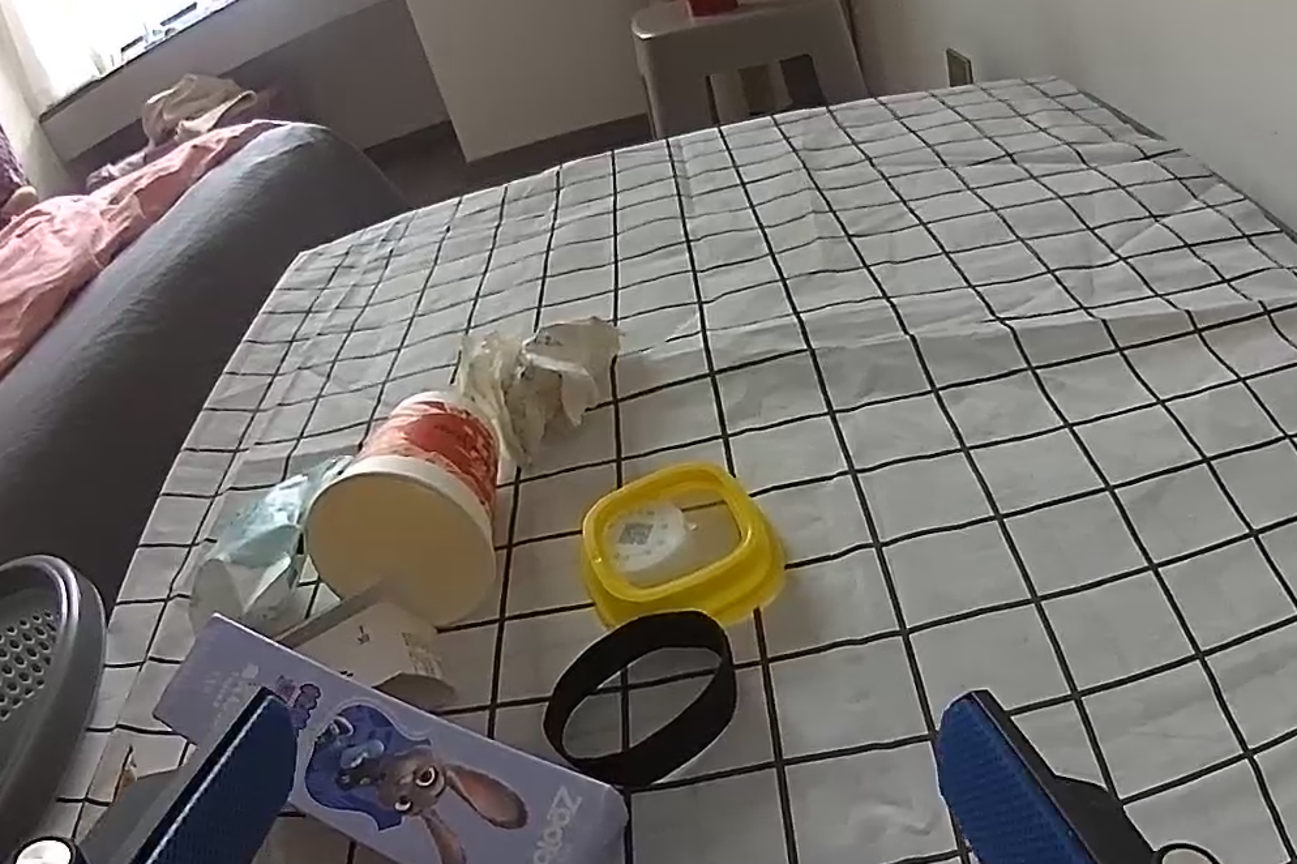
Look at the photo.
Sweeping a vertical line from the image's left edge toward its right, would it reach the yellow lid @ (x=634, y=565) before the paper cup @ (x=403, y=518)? no
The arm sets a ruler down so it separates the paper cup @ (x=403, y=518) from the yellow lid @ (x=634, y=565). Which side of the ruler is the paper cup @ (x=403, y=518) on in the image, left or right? left
